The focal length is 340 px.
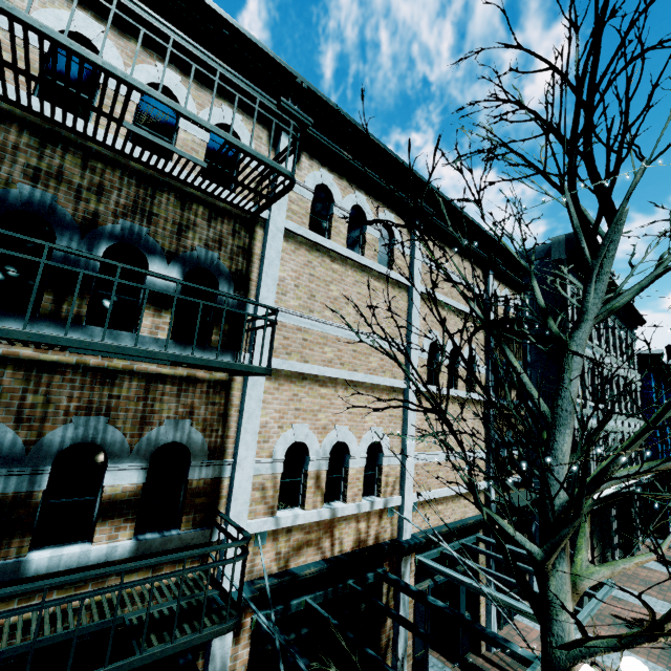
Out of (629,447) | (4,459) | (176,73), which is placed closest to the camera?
(629,447)

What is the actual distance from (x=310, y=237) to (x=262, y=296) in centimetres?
166

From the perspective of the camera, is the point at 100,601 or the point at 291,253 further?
the point at 291,253

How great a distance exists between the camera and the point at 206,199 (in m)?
5.16

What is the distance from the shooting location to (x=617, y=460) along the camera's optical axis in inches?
100.0

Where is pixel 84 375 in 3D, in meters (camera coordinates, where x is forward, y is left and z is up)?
(3.98, 2.98, -0.48)

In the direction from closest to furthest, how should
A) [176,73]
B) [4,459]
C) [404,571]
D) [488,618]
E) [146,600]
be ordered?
1. [4,459]
2. [146,600]
3. [176,73]
4. [404,571]
5. [488,618]

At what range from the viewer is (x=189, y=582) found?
4.19m

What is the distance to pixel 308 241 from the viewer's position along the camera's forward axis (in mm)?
6406

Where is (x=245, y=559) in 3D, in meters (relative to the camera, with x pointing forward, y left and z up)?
(3.70, 0.99, -2.47)

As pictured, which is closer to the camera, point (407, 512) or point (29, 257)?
point (29, 257)

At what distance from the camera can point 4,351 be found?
11.7 ft

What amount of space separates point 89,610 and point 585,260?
658 cm

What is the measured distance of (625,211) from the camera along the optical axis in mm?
3570

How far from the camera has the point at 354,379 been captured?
6.73m

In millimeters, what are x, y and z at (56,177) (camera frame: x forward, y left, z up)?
(3986, 3320, 1875)

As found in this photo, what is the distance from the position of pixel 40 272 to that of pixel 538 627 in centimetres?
1471

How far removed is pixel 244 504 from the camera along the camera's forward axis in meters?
4.93

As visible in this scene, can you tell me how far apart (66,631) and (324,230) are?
262 inches

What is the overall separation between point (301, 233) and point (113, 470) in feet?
15.1

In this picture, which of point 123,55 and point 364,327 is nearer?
point 123,55

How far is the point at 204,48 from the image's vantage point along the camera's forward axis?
5.37 m

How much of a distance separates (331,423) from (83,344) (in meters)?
4.35
